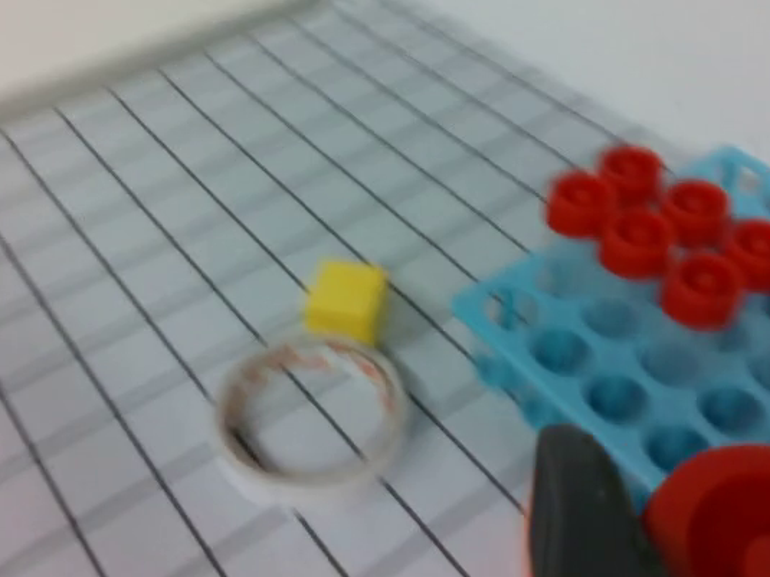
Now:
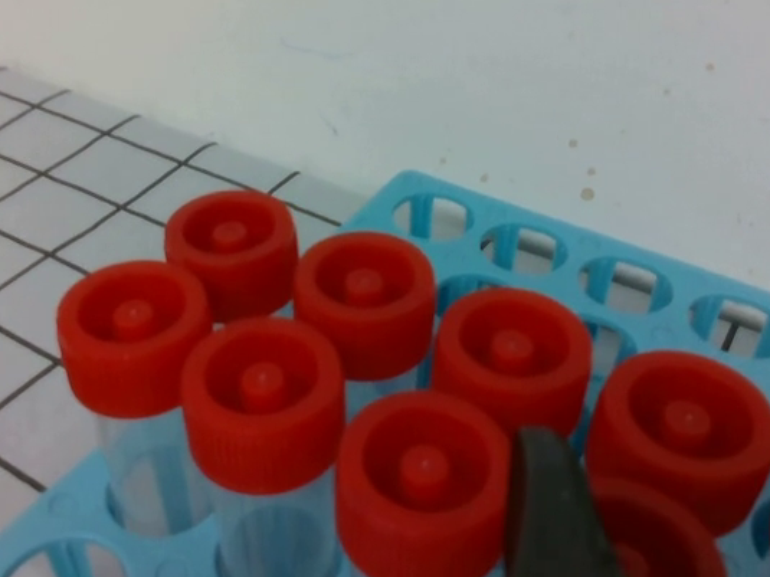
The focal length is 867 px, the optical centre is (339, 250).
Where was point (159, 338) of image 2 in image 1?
[595, 207]
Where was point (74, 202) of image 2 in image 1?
[494, 123]
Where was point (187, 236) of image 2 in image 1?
[609, 166]
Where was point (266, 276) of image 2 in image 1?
[643, 191]
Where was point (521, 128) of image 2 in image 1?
out of view
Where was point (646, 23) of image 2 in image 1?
out of view
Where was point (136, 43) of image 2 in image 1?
[553, 22]
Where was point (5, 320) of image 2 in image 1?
[453, 188]
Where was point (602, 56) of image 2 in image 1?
out of view
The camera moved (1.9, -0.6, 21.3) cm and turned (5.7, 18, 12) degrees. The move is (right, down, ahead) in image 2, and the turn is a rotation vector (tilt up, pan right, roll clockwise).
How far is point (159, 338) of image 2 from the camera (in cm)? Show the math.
In image 1: (595, 207)
Lens distortion: small
With the camera's turn undone = (595, 207) rotated by (-5.7, -18, -12) degrees = (312, 271)
Shift in x = 312 - 159 = 153 px
Pixels from centre = 312 - 339 = -27 px
Depth = (focal length * move right - pixels from centre * move ahead) / shift = (867 * 1.9 - (-27) * 21.3) / 153 = (1647.3 - (-575.1)) / 153 = 2222.4 / 153 = 14.5 cm
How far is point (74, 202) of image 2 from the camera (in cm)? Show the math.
In image 1: (494, 123)
Lens distortion: small
With the camera's turn undone = (494, 123) rotated by (-5.7, -18, -12) degrees = (200, 210)
Shift in x = 200 - 74 = 126 px
Pixels from centre = 200 - 339 = -139 px
Depth = (focal length * move right - pixels from centre * move ahead) / shift = (867 * 1.9 - (-139) * 21.3) / 126 = (1647.3 - (-2960.7)) / 126 = 4608 / 126 = 36.6 cm
